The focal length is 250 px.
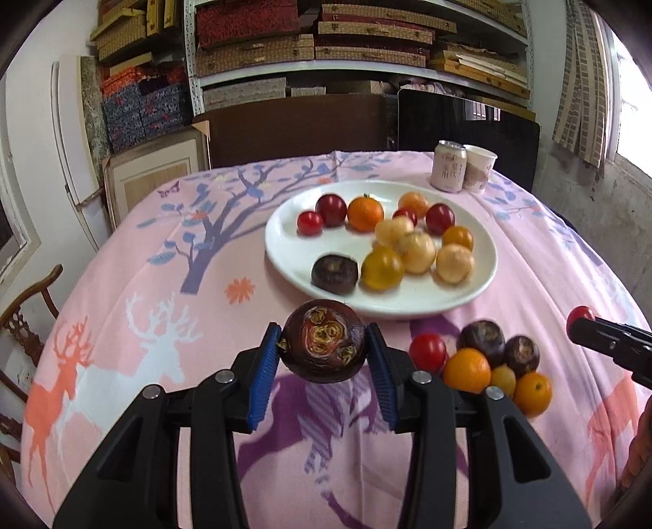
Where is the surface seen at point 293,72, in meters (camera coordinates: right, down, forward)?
(-0.140, -0.950, 0.939)

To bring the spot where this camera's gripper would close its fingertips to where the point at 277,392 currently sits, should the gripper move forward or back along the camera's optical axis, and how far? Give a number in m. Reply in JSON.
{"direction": "forward", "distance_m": 0.033}

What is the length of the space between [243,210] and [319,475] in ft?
1.151

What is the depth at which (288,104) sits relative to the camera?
93.4cm

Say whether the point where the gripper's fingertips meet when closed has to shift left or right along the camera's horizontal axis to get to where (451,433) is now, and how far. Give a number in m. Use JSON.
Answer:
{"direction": "right", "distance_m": 0.036}

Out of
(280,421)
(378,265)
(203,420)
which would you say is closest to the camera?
(203,420)

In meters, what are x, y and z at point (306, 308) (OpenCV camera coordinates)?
(-0.007, 0.019, 0.119)

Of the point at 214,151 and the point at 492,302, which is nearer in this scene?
the point at 492,302

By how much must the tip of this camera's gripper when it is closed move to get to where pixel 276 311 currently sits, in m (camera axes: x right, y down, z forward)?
(-0.040, 0.004, 0.090)

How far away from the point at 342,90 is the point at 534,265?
117.6 cm

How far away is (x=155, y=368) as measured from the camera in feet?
0.552

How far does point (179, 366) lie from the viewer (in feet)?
0.575

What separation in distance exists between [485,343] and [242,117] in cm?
117.5

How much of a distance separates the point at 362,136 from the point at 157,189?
90.1 cm

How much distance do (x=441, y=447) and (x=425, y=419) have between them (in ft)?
0.038

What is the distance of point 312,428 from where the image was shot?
5.59 inches

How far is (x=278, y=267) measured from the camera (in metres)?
0.210

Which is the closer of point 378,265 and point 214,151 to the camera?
point 378,265

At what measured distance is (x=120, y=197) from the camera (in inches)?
37.46

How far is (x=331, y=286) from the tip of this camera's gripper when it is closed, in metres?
0.077

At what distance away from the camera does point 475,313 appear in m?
0.205

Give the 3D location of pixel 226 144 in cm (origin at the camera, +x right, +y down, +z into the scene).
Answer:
(-43.6, -56.4, 98.5)

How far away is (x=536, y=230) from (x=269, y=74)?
1.195 m

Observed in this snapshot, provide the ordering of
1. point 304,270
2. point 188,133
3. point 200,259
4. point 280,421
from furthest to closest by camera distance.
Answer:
point 188,133 > point 200,259 > point 304,270 > point 280,421

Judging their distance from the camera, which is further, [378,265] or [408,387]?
[378,265]

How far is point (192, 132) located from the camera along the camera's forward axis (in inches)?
35.48

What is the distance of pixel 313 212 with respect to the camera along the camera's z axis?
0.945 feet
